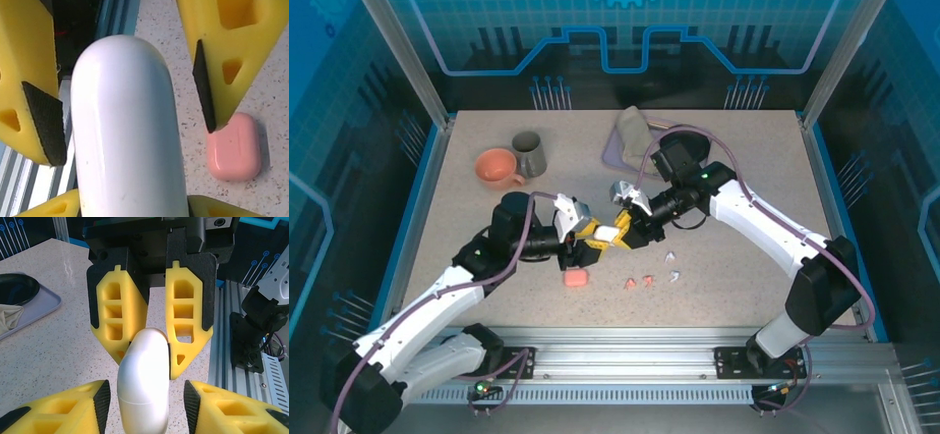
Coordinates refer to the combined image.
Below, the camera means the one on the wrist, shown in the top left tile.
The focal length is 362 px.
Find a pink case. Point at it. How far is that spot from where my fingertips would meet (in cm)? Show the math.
Where the fingertips would meet: pixel (141, 213), depth ≈ 9.3 cm
Pink case: pixel (237, 148), depth ≈ 30.0 cm
Forward = object depth − fingertip depth = 30.0 − 9.3 = 20.7 cm
Right of the fingertips ≈ 8.2 cm
Down from the fingertips ≈ 2.3 cm
Distance = √(forward² + right² + down²) = √(20.7² + 8.2² + 2.3²) = 22.4 cm
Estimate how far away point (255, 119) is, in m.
0.330
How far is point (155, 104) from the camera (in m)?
0.069
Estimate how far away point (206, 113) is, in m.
0.086
